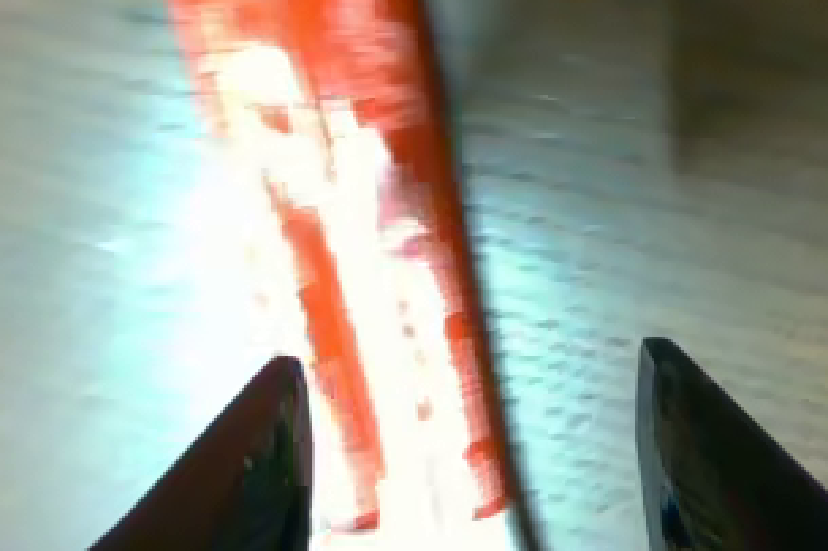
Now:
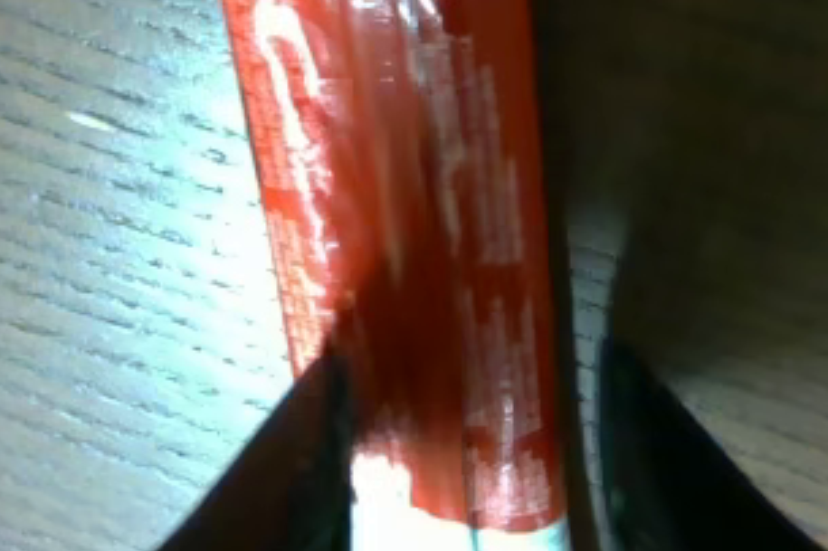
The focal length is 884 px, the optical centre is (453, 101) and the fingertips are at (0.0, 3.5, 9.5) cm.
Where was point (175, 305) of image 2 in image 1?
[195, 376]
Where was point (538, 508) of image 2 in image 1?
[486, 503]
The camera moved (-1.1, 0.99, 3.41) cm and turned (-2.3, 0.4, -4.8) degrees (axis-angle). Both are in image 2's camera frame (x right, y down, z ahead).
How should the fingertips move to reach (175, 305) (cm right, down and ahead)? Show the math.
In image 1: (195, 376)
Lens distortion: small, but the shift is too small to rely on once the turn is undone
Estimated depth ≈ 10.3 cm
Right of the camera = (x - centre x) × depth / focal length = (175 - 453) × 10.3 / 884 = -3.2 cm
Down from the camera = (y - centre y) × depth / focal length = (305 - 101) × 10.3 / 884 = 2.4 cm
Offset = (right, down, depth) - fingertips = (-3.2, 2.4, 10.3) - (0.0, 3.5, 9.5) = (-3.2, -1.1, 0.8) cm
Would closing now pinch that exact spot? maybe
